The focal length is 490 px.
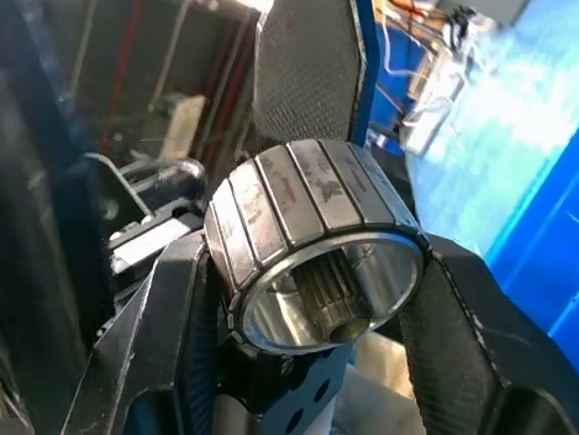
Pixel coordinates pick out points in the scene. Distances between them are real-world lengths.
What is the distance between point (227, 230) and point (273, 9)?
0.163 ft

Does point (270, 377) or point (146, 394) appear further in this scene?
point (270, 377)

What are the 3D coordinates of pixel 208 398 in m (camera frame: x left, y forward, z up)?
(0.013, 0.075, -0.028)

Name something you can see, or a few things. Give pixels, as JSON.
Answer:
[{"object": "silvery metal roller", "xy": [311, 256]}]

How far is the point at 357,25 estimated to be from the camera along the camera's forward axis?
0.295 feet

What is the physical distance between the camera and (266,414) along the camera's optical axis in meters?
0.104

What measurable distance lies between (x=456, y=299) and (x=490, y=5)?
754 mm

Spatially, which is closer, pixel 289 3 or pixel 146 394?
pixel 146 394

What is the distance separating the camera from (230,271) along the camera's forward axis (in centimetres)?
7.6

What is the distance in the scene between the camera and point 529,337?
6.8 cm

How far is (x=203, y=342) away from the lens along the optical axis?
72mm

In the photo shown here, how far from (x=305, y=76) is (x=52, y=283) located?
6.1 cm

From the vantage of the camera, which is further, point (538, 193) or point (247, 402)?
point (538, 193)

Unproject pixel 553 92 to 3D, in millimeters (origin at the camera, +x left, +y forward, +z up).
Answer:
(-224, 426, 107)

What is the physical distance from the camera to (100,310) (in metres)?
0.083

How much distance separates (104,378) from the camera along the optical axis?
0.204ft

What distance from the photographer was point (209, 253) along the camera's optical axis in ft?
0.267
